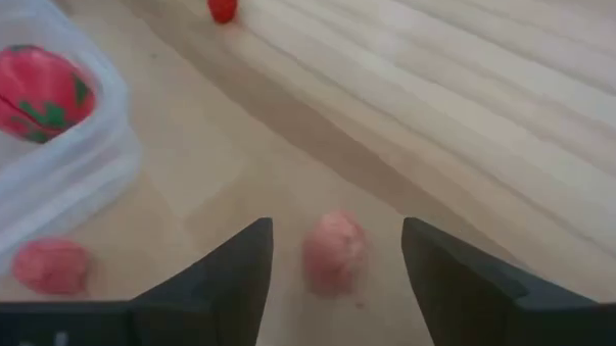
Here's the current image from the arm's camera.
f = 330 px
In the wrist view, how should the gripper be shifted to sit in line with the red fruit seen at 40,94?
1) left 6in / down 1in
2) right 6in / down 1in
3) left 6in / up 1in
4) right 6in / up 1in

3

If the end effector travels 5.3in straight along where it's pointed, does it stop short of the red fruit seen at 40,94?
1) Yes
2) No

2

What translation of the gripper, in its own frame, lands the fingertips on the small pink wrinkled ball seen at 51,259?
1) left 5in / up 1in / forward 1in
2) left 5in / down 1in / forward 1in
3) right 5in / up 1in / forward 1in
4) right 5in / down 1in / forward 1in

2

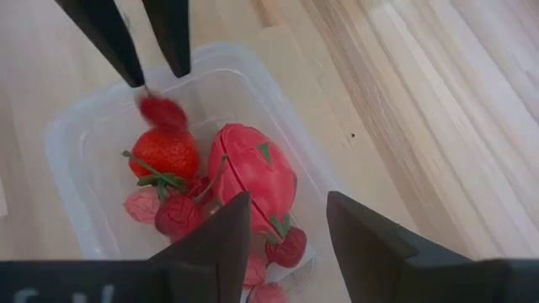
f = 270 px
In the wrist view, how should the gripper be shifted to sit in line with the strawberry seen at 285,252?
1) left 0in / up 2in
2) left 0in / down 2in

2

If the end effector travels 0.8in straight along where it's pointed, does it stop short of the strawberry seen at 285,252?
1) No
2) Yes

2

